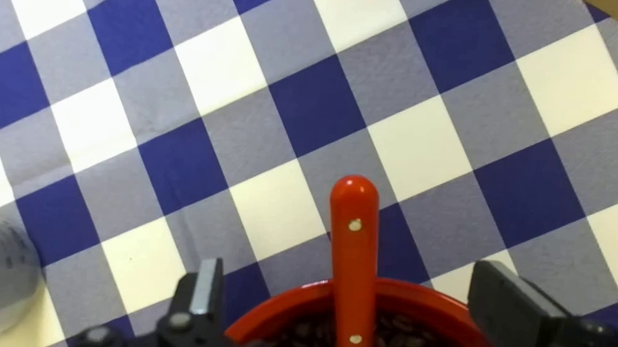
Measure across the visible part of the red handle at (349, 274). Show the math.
Real size ≈ 1.7 cm
Opposite edges: (333, 274), (376, 274)
Size in pixels = 376 - 333 = 43 px
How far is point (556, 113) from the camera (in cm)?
23.3
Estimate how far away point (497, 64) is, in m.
0.237
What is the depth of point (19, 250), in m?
0.250
